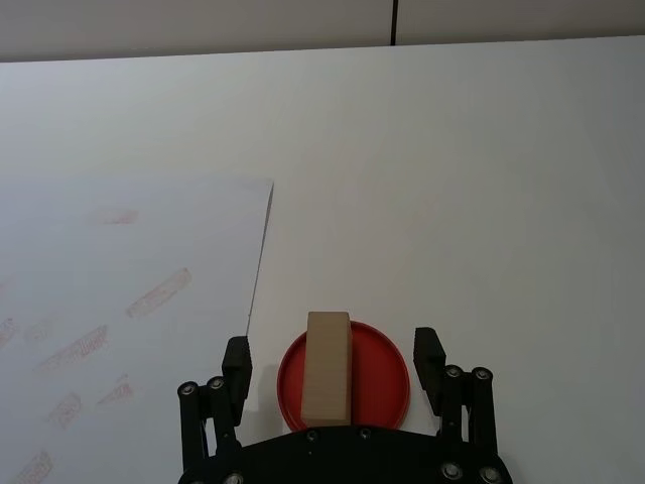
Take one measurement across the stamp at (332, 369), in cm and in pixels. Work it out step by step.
Actual span ≈ 2.0 cm
Opposite edges: (304, 369), (351, 369)
Apparent span = 351 - 304 = 47 px
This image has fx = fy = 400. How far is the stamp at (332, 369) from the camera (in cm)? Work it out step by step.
Depth = focal length * actual span / apparent span = 400 * 2.0 / 47 = 17.0 cm
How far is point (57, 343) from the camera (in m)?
0.228
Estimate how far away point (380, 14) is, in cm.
35.5
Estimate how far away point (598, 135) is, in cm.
29.7
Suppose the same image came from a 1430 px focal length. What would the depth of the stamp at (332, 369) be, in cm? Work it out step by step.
Depth = focal length * actual span / apparent span = 1430 * 2.0 / 47 = 60.9 cm
